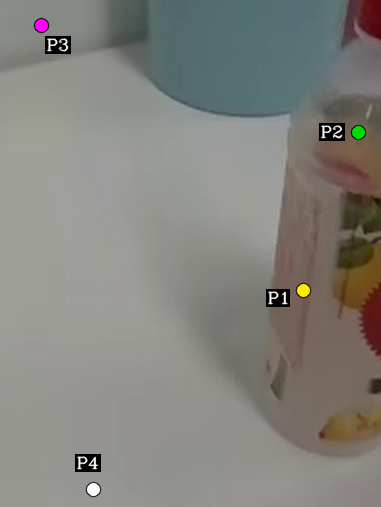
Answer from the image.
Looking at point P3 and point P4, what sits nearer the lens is point P4.
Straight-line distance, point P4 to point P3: 38 centimeters.
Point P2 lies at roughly 24 centimeters from the camera.
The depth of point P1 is 28 centimeters.
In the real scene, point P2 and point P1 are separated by 7 centimeters, point to point.
